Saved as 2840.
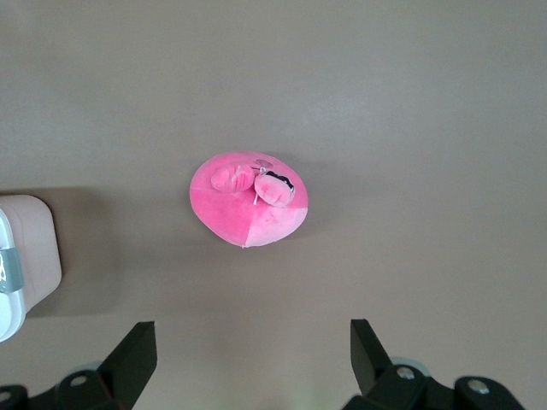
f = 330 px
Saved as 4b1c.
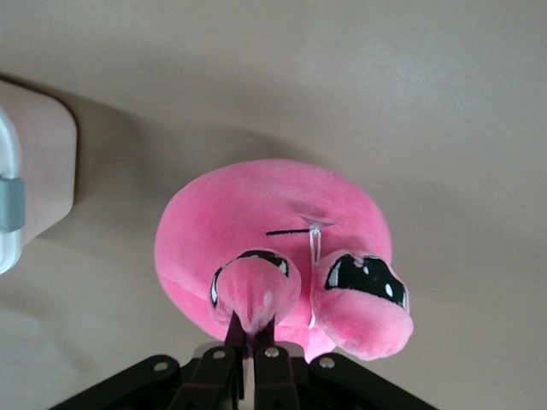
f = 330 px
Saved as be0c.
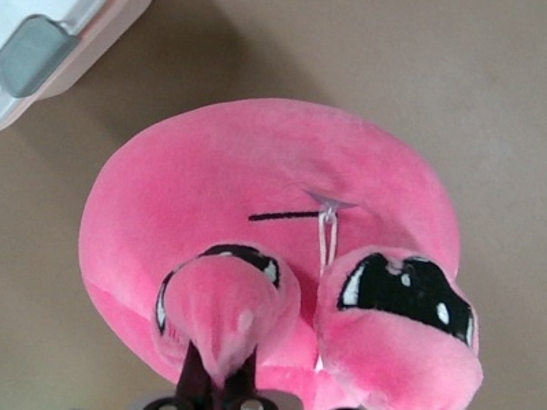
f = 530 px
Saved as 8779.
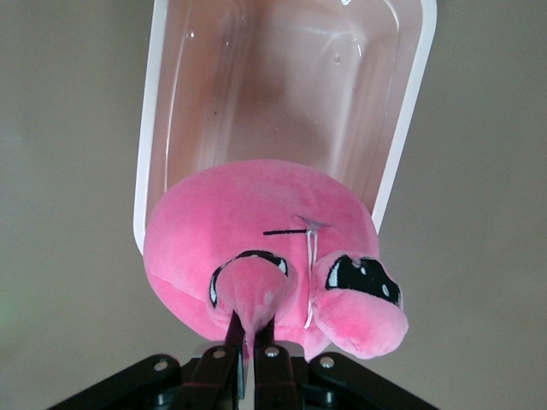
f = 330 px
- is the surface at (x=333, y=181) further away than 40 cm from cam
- No
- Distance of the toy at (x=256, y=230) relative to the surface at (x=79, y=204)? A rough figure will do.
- 38 cm
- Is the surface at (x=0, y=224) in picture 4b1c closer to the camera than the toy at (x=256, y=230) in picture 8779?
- No
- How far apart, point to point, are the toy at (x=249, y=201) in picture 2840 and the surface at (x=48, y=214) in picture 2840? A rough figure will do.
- 41 cm
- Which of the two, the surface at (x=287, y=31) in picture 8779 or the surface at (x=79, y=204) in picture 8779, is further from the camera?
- The surface at (x=79, y=204) in picture 8779
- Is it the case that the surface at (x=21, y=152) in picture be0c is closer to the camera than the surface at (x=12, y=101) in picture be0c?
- No
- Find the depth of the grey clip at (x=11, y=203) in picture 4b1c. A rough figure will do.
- 36 cm
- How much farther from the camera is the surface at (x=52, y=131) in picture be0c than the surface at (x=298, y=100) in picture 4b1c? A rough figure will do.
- 14 cm
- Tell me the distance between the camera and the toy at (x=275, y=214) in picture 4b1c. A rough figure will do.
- 21 cm
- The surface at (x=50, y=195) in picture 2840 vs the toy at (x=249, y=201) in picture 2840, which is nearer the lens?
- The toy at (x=249, y=201) in picture 2840
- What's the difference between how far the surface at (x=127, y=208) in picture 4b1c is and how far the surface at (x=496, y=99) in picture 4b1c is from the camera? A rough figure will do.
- 13 cm
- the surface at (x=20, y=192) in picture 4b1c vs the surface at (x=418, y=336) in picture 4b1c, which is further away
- The surface at (x=418, y=336) in picture 4b1c
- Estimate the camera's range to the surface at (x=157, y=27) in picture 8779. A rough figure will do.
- 28 cm
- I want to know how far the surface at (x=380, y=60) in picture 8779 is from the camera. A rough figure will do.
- 39 cm
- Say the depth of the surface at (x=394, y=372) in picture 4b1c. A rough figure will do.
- 56 cm
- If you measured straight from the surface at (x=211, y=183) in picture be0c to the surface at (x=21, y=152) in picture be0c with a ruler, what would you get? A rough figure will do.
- 45 cm
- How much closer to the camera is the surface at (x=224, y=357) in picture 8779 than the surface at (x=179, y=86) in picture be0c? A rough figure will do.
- 42 cm
